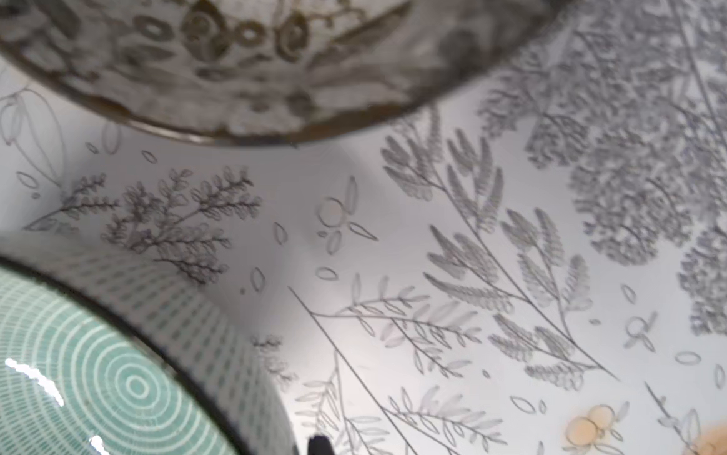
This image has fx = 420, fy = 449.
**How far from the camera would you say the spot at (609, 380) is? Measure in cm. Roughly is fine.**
15

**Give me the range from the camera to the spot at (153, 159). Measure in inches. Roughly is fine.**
4

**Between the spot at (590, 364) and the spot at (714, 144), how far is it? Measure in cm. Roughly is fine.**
7

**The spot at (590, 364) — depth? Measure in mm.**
146

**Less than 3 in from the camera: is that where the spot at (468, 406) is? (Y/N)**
N.

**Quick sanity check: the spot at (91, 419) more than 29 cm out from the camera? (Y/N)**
N.

